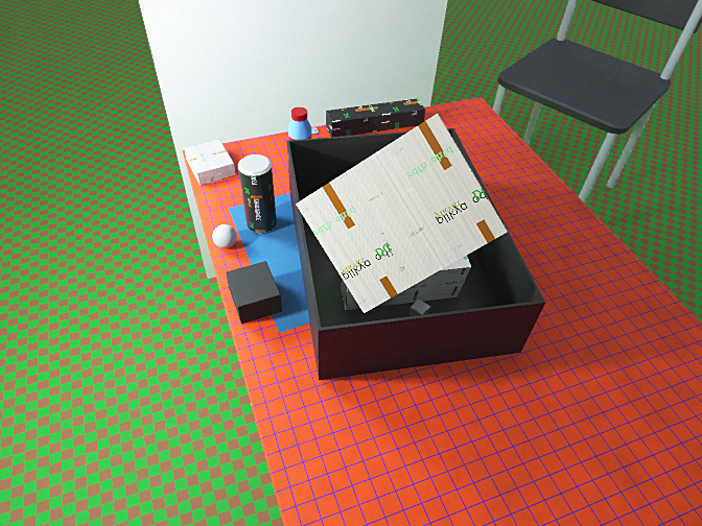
farther object (the ball at 225,236 | the box at 374,117) = box
farther object (the spot at pixel 522,341 | the spot at pixel 424,133) = spot at pixel 522,341
point-to-point distance the ball at 225,236–the box at 374,117 (millimetres) = 441
distance from camera to the spot at pixel 452,317 (millimetres) = 693
depth reading for the spot at pixel 582,382 (millimetres) = 764
the spot at pixel 370,345 range from camera (millimetres) = 708
Euclidean distance the spot at pixel 582,382 to the spot at pixel 370,345 (millimetres) = 314
estimated depth of the spot at pixel 341,270 (millimetres) = 692
